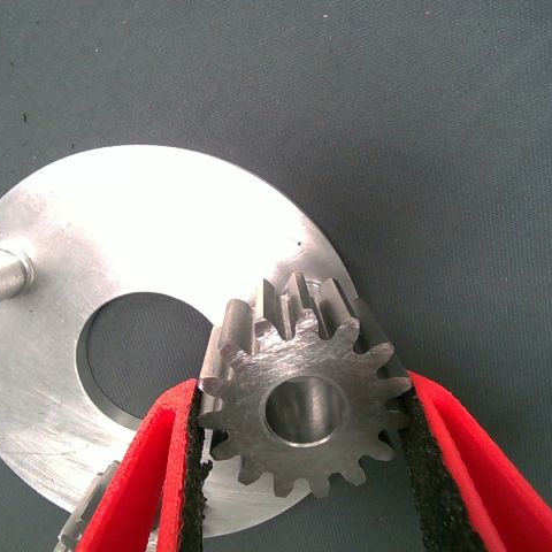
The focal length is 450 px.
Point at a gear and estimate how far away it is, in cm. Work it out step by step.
Location: (300, 390)
Edge pixels: (201, 382), (407, 388)
Size in the image = sqrt((407 - 201)**2 + (388 - 382)**2) = 206 px
Actual size ~ 3.8 cm
Depth = focal length * actual size / size in the image = 450 * 3.8 / 206 = 8.3 cm
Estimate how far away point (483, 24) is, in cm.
11.7
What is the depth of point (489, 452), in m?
0.072
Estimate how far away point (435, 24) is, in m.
0.118
